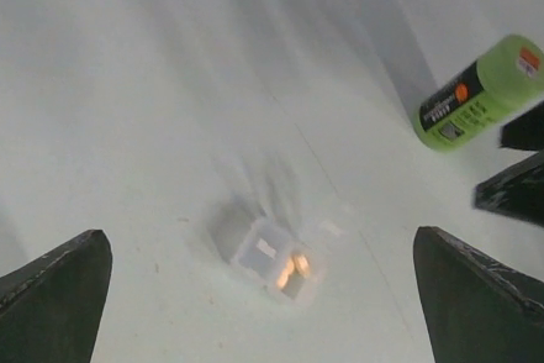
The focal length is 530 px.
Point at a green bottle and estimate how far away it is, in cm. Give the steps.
Position in the image: (484, 91)
Opposite edges: (425, 144), (542, 50)
Apparent span = sqrt((542 - 425)**2 + (144 - 50)**2) = 150 px
Actual span ~ 11.5 cm
Depth = focal length * actual span / apparent span = 530 * 11.5 / 150 = 40.6 cm
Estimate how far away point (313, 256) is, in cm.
37.8
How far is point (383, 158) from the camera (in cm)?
43.9
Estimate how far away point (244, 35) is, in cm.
43.4
